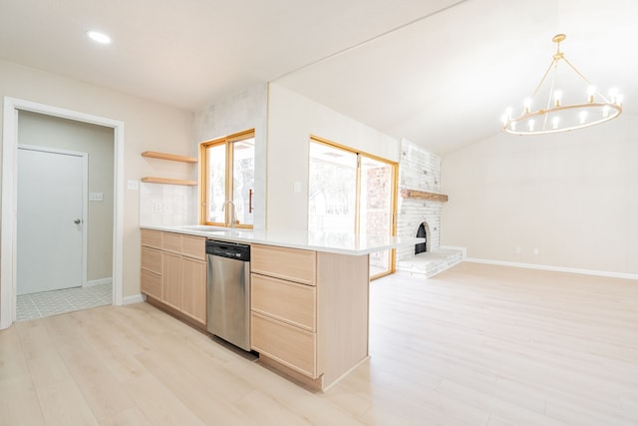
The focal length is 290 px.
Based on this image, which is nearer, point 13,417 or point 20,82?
point 13,417

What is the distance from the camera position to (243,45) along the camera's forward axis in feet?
7.68

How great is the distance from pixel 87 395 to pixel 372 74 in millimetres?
3499

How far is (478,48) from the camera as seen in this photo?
304 centimetres

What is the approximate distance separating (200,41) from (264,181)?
4.17 feet

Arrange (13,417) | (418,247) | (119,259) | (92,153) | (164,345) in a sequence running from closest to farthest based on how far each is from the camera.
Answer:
(13,417), (164,345), (119,259), (92,153), (418,247)

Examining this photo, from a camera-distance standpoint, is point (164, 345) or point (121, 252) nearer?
point (164, 345)

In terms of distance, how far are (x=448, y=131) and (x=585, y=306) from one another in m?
3.44

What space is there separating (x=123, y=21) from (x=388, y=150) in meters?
3.77

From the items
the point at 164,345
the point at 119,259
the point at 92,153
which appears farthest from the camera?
the point at 92,153

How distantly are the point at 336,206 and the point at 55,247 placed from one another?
3.75 meters

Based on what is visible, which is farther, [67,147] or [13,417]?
[67,147]

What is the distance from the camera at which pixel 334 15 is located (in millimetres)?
2023

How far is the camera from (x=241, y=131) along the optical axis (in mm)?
3152

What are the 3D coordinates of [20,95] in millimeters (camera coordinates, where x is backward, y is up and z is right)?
(-2609, 1074, -2726)

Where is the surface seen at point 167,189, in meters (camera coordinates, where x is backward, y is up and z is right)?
(-3.62, 0.30, -1.91)

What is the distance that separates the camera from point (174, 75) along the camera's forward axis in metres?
2.81

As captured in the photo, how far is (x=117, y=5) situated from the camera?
1.87 m

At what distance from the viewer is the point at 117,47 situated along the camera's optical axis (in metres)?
2.34

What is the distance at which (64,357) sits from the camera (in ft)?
6.73

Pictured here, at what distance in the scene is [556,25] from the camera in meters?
2.92

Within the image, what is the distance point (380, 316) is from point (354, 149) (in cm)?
225

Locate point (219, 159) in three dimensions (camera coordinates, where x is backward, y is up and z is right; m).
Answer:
(-3.68, 0.69, -1.28)
